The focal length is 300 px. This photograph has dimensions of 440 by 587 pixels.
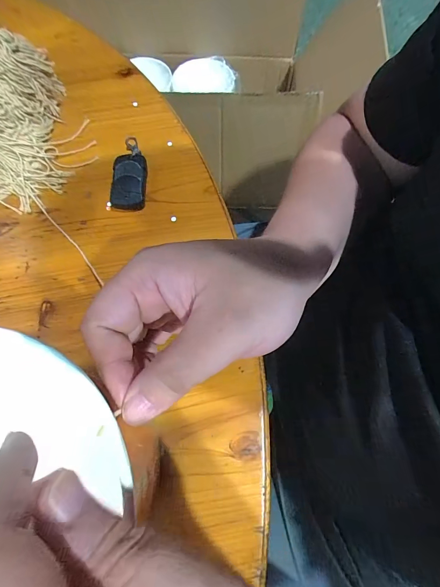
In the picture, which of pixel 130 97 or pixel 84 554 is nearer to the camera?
pixel 84 554

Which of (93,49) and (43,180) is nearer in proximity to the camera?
(43,180)

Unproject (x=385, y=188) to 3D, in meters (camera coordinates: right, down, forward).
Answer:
(0.148, -0.094, 0.269)

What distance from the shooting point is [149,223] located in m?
0.309

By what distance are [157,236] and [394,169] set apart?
0.225m

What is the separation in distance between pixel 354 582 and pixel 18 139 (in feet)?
1.890

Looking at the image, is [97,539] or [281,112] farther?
[281,112]

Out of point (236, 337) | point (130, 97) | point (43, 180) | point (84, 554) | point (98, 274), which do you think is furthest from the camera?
point (130, 97)

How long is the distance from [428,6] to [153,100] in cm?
189.2

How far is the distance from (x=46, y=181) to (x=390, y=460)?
16.43 inches

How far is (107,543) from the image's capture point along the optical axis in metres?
0.082

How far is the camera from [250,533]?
0.728ft

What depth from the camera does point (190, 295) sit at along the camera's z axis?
149mm

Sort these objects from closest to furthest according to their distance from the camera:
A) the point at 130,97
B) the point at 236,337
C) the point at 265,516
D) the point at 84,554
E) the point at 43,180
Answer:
the point at 84,554 < the point at 236,337 < the point at 265,516 < the point at 43,180 < the point at 130,97

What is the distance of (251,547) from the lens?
0.716ft

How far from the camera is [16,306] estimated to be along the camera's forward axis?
27.9 centimetres

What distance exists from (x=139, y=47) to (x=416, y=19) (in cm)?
140.2

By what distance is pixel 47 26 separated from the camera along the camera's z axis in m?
0.397

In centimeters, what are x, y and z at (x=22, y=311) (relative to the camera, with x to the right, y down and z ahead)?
(-18.3, 1.6, 27.8)

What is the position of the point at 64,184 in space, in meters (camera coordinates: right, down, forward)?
(-0.166, -0.116, 0.322)

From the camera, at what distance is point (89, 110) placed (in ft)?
1.178

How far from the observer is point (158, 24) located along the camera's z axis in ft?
2.513

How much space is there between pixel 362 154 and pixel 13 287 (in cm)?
34.5
